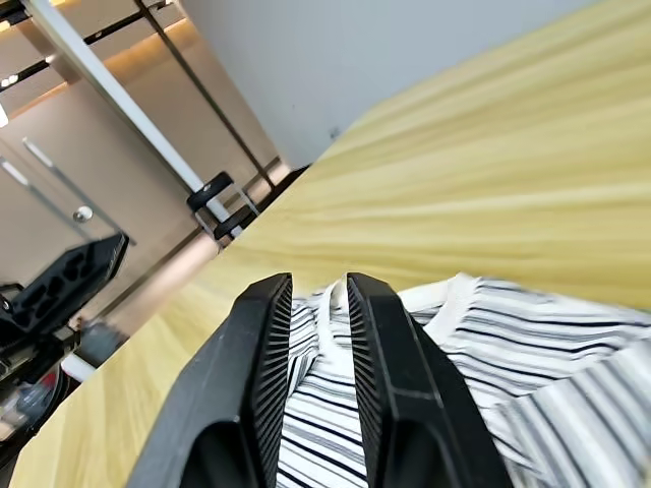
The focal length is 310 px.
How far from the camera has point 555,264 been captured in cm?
21.7

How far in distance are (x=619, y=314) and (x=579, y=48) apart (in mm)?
484

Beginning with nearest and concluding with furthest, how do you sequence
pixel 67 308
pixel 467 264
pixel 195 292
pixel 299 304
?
pixel 67 308 < pixel 467 264 < pixel 299 304 < pixel 195 292

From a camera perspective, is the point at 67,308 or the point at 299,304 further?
the point at 299,304

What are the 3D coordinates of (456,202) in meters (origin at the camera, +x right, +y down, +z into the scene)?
(0.144, -0.065, 0.340)

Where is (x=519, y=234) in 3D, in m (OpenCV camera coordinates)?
(0.160, -0.023, 0.256)

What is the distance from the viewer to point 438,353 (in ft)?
0.21

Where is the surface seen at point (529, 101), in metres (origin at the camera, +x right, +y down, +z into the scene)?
(0.272, -0.215, 0.411)

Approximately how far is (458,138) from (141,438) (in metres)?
0.57

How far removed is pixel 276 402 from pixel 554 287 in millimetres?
214

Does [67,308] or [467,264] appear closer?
[67,308]

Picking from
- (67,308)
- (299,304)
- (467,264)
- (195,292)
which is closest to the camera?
(67,308)

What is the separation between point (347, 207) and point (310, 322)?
0.802 feet

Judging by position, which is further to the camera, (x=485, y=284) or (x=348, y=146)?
(x=348, y=146)

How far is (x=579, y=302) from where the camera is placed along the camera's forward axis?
182mm

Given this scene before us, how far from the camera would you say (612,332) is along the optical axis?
159 millimetres

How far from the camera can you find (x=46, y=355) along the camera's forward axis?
0.20 meters

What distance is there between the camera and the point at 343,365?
0.26 meters

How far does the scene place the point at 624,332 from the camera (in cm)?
15.5

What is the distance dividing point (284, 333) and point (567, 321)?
178 millimetres

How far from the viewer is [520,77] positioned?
48.2cm

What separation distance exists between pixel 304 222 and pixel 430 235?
292mm

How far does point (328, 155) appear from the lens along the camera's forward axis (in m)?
0.84
